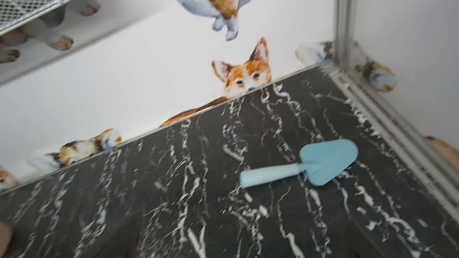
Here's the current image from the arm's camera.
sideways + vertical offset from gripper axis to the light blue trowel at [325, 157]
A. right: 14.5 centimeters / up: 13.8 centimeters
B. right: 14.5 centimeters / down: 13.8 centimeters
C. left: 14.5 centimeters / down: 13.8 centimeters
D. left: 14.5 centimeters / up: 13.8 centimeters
B
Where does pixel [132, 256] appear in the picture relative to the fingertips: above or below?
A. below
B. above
A
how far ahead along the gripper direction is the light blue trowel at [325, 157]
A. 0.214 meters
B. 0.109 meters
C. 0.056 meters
A
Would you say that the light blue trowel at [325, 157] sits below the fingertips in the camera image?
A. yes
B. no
B
